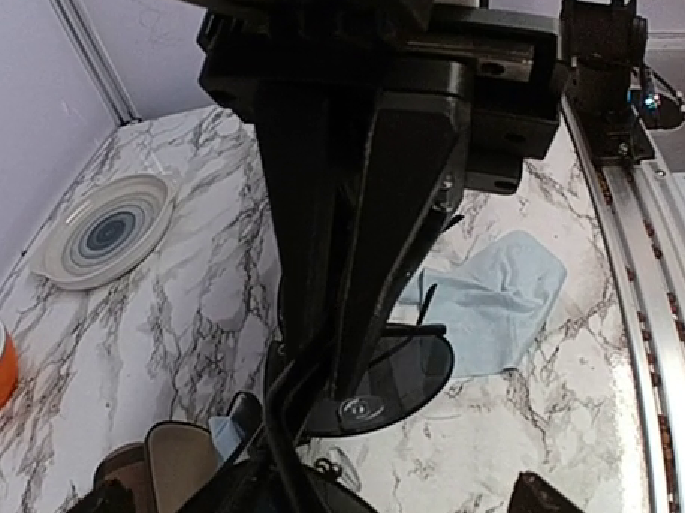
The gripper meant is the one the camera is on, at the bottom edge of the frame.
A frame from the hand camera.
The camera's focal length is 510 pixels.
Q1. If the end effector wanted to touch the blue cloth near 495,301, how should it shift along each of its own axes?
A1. right 13.7 cm, down 10.5 cm, forward 25.6 cm

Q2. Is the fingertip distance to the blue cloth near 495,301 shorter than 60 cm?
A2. yes

